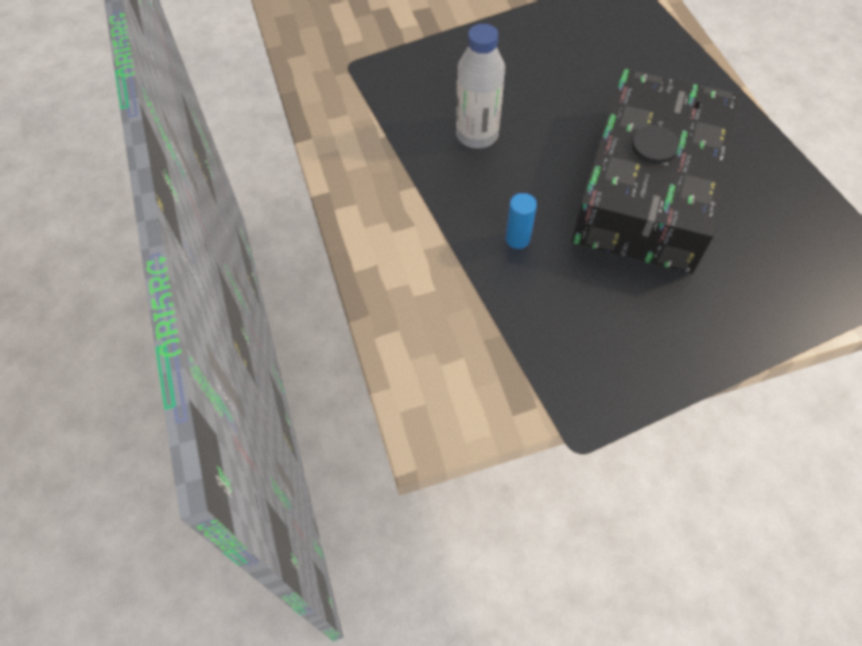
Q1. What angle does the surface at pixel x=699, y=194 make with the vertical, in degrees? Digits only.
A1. 90

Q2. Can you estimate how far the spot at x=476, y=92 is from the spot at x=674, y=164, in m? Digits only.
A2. 0.22

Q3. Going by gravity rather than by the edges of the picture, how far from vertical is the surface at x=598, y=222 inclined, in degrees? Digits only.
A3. 0

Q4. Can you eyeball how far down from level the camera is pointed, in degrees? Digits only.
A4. 61

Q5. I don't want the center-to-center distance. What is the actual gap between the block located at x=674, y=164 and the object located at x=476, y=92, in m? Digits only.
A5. 0.12

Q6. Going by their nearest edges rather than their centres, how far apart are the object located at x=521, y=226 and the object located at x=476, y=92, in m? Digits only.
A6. 0.12

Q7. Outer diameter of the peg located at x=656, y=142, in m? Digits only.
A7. 0.05

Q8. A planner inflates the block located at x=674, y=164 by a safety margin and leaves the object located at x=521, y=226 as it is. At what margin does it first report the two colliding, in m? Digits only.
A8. 0.04

